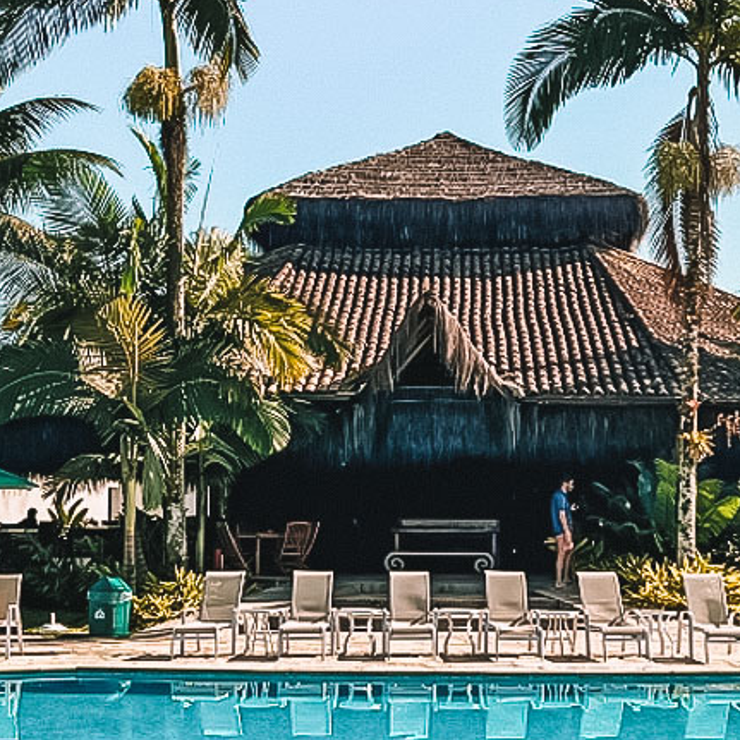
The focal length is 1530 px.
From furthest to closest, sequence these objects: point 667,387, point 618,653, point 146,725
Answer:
point 667,387 > point 618,653 > point 146,725

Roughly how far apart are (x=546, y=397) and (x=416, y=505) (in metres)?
3.64

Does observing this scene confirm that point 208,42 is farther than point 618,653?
Yes

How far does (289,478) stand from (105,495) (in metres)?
6.85

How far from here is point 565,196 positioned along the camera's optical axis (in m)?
29.3

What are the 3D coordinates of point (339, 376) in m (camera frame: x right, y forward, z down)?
(-0.47, 23.58, 0.11)

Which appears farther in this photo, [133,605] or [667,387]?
[667,387]

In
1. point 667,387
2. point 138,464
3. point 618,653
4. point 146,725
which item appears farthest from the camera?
point 667,387

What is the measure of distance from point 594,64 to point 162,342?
6.38 metres

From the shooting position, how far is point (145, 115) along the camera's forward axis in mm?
18719

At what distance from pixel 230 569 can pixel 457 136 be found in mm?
13610

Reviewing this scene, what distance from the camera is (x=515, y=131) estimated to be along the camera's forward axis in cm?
2051

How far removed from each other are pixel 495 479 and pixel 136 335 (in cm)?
850

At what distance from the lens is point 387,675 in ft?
46.7

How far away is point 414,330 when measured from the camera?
71.3ft

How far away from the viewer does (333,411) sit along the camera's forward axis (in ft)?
74.2

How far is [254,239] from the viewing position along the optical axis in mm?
30766

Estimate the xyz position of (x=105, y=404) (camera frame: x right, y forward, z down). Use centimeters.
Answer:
(-311, 1811, 41)

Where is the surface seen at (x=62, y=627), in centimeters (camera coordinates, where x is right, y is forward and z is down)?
(-370, 1849, 310)

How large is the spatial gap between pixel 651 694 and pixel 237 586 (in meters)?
4.69

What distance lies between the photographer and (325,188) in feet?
99.9

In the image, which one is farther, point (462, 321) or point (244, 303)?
point (462, 321)

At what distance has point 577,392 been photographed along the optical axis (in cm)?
2248
